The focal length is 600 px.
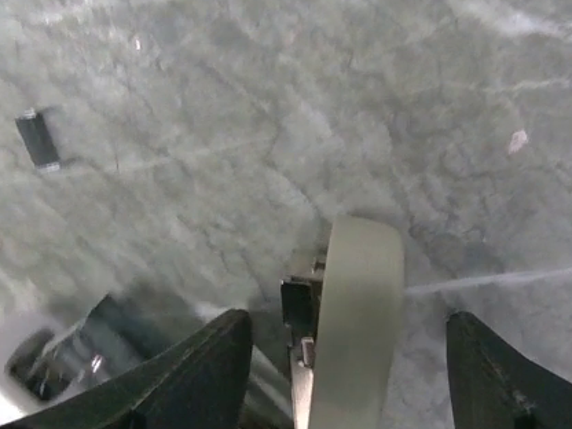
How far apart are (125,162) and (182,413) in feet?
0.23

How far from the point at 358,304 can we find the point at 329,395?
2.2 centimetres

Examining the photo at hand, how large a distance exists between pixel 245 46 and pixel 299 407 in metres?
0.08

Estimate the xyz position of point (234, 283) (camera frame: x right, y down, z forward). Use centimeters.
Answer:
(-1.3, 1.8, 15.3)

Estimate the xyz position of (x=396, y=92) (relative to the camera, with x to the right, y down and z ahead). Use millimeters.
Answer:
(24, -26, 130)

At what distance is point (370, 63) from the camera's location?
0.422ft

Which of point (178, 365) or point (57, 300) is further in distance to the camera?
point (57, 300)

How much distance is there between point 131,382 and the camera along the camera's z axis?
10.0cm

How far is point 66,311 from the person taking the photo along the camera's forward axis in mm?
164

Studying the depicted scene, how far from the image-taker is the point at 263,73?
0.13 m

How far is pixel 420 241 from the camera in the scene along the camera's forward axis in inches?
5.54

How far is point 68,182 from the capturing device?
0.493 feet

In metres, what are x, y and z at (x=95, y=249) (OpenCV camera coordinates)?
(-0.047, 0.009, 0.156)

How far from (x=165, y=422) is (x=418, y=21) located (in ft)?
0.30

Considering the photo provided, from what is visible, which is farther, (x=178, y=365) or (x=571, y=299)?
(x=571, y=299)

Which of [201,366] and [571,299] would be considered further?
[571,299]

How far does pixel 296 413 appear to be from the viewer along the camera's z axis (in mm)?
137

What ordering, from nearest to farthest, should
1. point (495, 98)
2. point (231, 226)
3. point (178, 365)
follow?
1. point (178, 365)
2. point (495, 98)
3. point (231, 226)

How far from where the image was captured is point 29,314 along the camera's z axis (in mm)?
163

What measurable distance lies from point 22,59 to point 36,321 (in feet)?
0.21

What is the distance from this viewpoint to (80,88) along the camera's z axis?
5.58 inches

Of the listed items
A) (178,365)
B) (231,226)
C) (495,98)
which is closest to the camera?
(178,365)

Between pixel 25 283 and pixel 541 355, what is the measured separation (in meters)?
0.14
